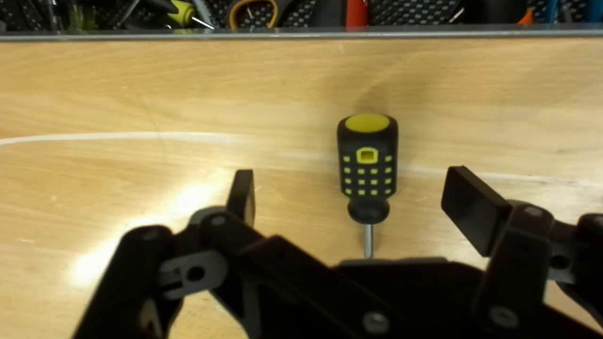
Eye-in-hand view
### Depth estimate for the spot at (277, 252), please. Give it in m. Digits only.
0.095

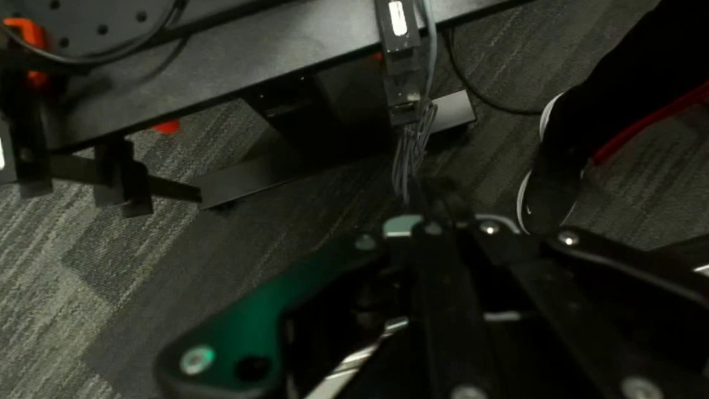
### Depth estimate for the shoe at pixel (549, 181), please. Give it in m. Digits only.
0.966

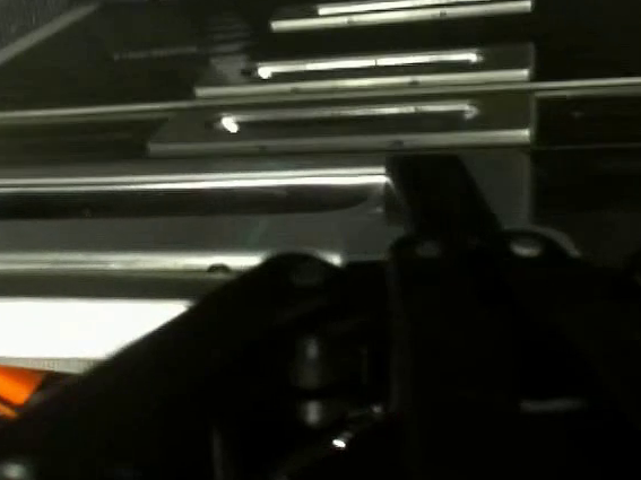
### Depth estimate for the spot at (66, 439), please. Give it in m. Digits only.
0.083

